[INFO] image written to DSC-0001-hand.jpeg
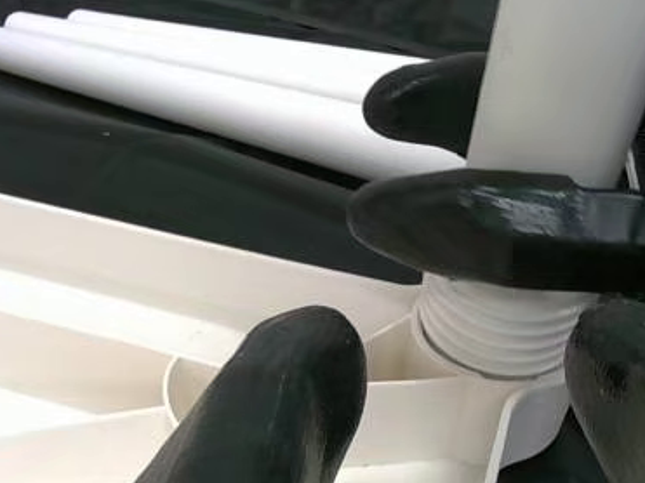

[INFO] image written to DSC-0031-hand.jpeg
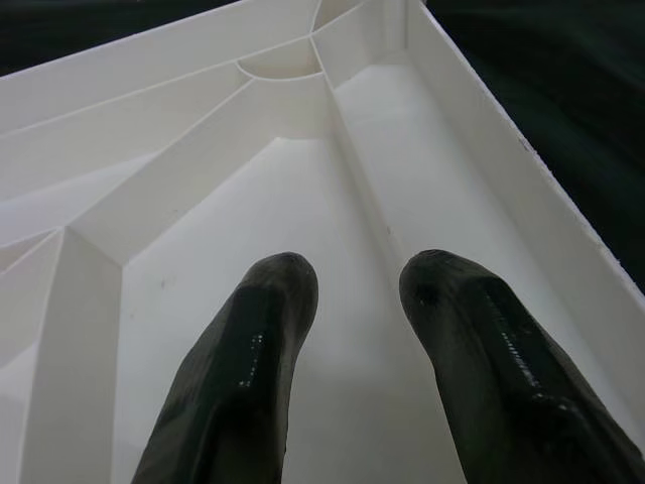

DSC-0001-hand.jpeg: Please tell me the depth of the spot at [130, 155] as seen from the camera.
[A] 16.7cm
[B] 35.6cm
B
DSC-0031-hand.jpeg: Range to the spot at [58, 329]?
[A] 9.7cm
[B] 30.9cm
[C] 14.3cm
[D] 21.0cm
C
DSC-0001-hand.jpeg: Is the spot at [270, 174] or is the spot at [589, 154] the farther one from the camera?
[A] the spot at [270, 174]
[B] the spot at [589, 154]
A
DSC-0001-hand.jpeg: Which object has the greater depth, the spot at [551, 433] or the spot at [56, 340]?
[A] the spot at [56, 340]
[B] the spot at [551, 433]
A
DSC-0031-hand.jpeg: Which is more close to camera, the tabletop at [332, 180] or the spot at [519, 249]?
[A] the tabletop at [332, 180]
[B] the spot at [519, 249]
B
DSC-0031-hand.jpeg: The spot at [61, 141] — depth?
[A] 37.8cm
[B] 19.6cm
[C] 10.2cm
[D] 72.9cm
B
